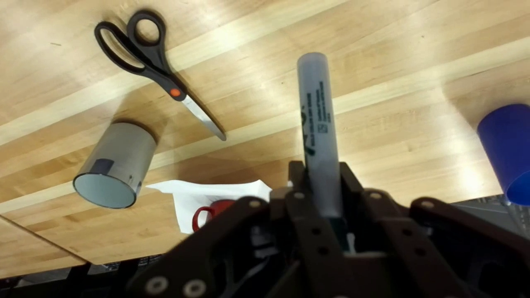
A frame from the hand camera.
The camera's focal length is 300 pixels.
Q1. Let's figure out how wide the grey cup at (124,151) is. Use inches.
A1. Close to 2.7 in.

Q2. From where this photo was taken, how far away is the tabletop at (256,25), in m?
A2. I'd say 0.306 m.

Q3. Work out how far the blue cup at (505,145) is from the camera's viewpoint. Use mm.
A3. It's roughly 336 mm from the lens.

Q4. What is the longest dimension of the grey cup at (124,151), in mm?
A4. It comes to about 113 mm.

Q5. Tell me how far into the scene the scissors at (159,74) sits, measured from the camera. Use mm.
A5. That's 339 mm.

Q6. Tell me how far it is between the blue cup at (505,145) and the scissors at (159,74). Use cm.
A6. That's roughly 39.2 cm.

